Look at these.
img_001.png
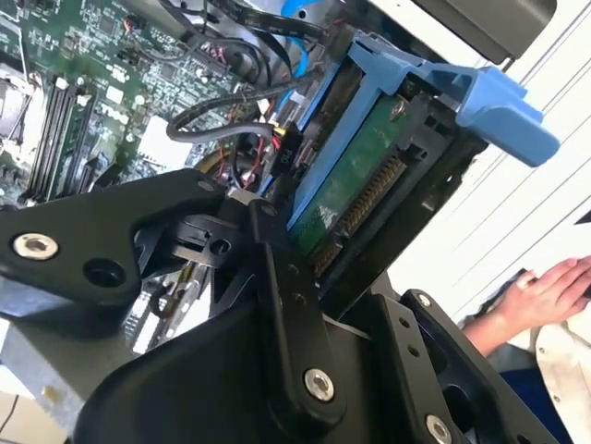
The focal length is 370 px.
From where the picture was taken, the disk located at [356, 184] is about 10.8 cm away.
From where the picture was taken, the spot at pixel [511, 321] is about 67.4 cm away.
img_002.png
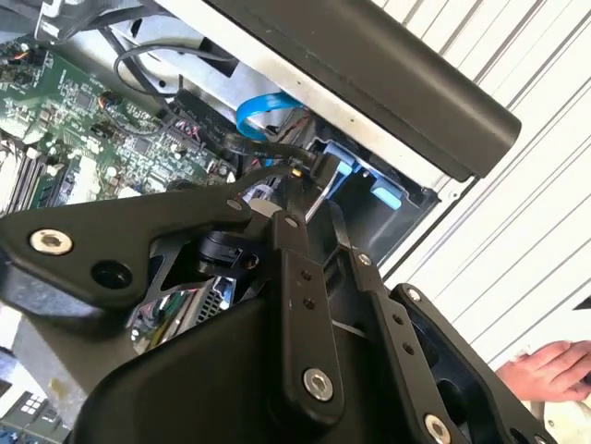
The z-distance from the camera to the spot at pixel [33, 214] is 7.1 cm.
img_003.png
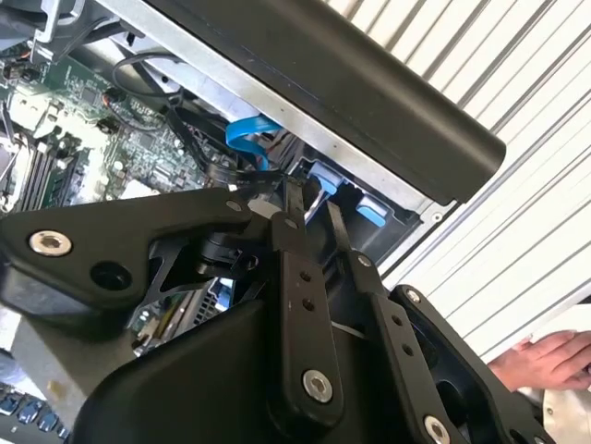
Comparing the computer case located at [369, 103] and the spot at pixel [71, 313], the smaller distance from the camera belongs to the spot at pixel [71, 313].
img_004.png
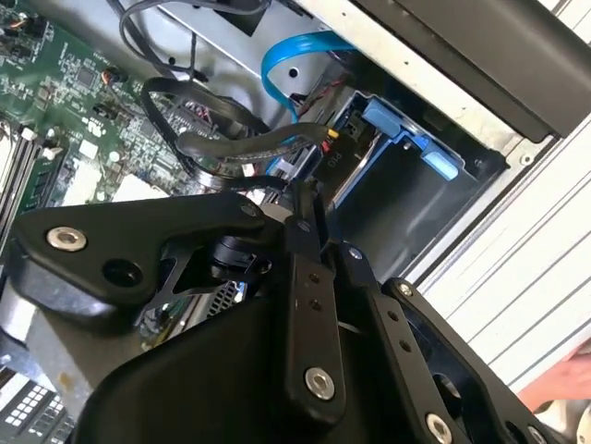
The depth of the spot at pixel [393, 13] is 12.7 cm.
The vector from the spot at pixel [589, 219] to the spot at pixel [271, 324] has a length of 35.7 cm.
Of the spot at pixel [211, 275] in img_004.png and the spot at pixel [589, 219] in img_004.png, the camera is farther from the spot at pixel [589, 219] in img_004.png.
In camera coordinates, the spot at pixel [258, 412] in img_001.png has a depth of 6.3 cm.
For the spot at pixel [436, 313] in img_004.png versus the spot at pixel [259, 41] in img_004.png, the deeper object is the spot at pixel [259, 41] in img_004.png.
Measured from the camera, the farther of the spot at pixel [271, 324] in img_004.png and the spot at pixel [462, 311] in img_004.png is the spot at pixel [462, 311] in img_004.png.
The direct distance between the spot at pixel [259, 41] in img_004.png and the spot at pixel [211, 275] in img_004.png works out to 14.4 cm.
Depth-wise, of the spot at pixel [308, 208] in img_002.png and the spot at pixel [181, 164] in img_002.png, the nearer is the spot at pixel [308, 208] in img_002.png.
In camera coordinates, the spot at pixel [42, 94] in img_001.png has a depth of 33.9 cm.
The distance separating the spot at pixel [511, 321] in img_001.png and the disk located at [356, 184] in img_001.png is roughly 71.3 cm.
